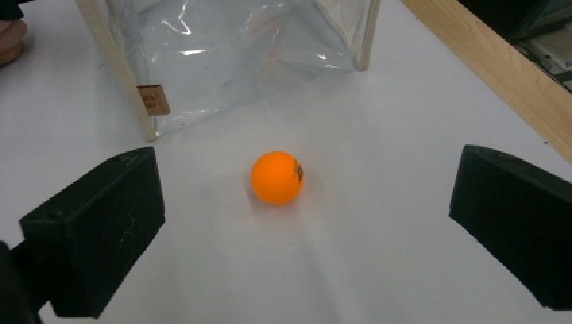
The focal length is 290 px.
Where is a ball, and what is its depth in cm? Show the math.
Location: (277, 177)
Edge pixels: (275, 151), (275, 205)
Apparent span = 205 − 151 = 54 px
Real span ≈ 4.0 cm
Depth = focal length × real span ÷ apparent span = 290 × 4.0 ÷ 54 = 21.5 cm
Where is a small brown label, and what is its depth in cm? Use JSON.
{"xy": [151, 100], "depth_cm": 23.1}
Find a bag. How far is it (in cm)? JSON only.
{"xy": [230, 54], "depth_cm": 32.2}
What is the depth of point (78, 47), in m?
0.331
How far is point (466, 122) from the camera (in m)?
0.273
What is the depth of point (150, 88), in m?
0.221
